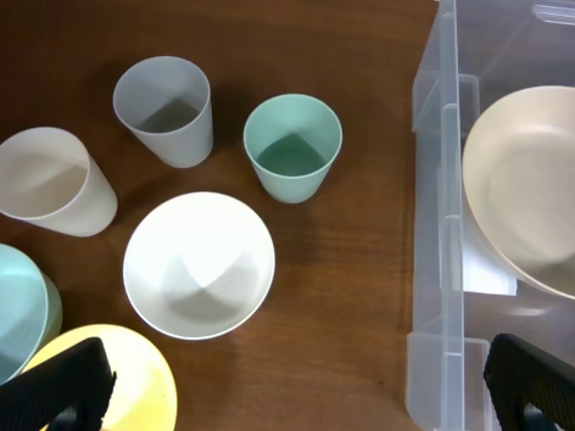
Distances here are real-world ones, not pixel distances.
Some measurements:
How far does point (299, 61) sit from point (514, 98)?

Estimated: 225 millimetres.

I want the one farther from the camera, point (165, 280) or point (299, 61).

Point (299, 61) lies farther out.

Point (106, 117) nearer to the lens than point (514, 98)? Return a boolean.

False

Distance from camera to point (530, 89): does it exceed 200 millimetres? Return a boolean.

True

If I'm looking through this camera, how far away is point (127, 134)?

It's roughly 411 millimetres from the lens.

